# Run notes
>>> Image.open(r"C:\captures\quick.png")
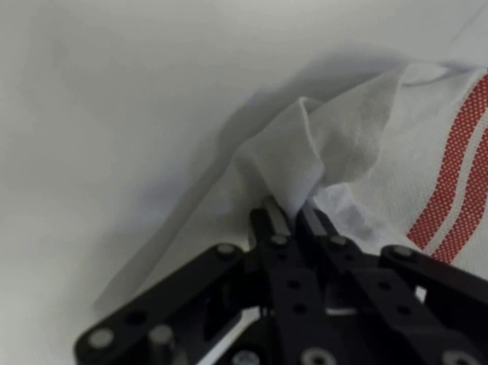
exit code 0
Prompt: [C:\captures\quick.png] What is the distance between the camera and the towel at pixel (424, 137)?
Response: Approximately 0.174 metres.

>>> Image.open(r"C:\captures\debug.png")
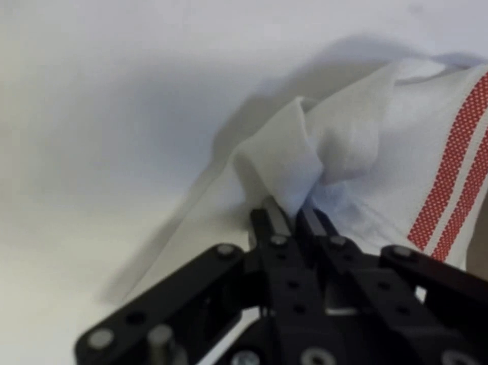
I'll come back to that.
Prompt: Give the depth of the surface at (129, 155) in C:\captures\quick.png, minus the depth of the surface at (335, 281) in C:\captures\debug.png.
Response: 0.053 metres.

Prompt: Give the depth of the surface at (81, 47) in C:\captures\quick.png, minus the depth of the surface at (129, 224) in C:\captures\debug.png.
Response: -0.025 metres.

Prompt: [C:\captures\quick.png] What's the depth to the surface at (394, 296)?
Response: Approximately 0.098 metres.

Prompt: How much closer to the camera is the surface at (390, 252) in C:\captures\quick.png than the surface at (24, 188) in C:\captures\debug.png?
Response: 0.049 metres.

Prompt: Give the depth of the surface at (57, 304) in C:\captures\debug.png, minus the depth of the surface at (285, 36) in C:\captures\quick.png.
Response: 0.033 metres.

